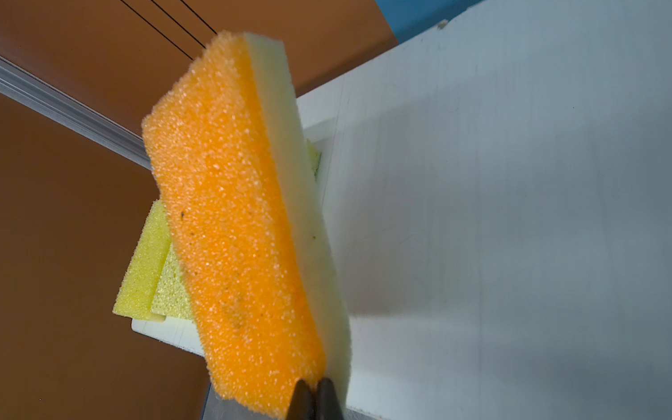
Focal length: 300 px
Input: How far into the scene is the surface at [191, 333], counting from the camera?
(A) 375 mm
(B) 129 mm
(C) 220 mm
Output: C
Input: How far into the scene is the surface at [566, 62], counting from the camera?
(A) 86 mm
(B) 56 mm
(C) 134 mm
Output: C
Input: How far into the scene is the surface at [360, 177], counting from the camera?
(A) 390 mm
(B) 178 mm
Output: B
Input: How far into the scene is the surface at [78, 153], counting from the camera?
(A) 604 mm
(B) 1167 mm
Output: A
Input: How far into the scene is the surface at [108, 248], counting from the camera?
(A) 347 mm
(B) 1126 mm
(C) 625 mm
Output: C
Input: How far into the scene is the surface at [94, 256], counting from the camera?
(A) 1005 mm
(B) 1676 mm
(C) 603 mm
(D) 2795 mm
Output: C
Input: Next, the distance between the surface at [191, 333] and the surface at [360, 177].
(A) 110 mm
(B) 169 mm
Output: B
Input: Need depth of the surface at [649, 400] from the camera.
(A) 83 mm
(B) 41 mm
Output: A
